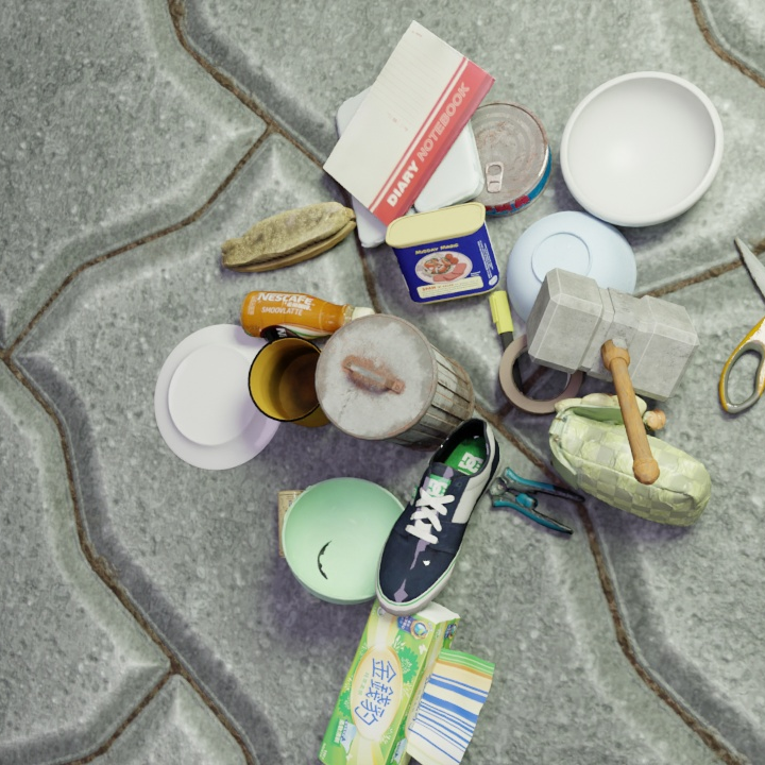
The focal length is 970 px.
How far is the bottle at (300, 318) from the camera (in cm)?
120.2
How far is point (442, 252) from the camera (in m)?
1.108
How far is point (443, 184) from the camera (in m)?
1.163
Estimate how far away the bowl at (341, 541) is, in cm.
112.2
